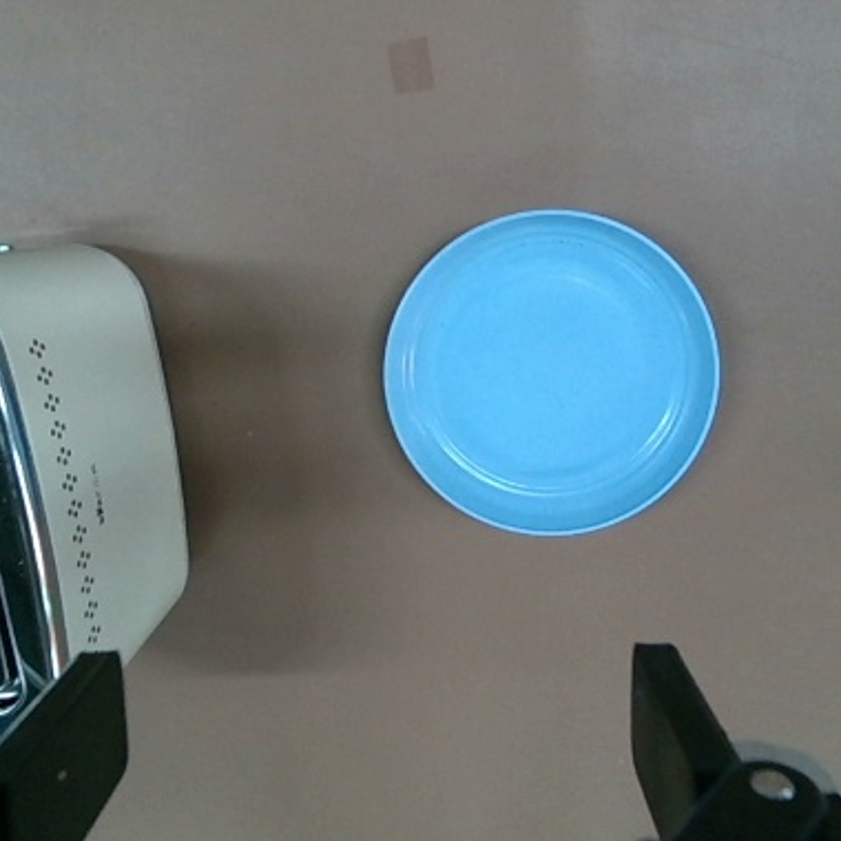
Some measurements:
Q1. What is the forward (approach-axis) distance from the jaw tips to the blue plate @ (552,366)?
A1. 36.4 centimetres

Q2. Given the wrist camera frame, should the end effector be moved up or down to point directly at the blue plate @ (552,366)?
A2. up

Q3. Give the horizontal offset in the image from the fingertips to the blue plate @ (552,366).
A3. right 7.9 centimetres

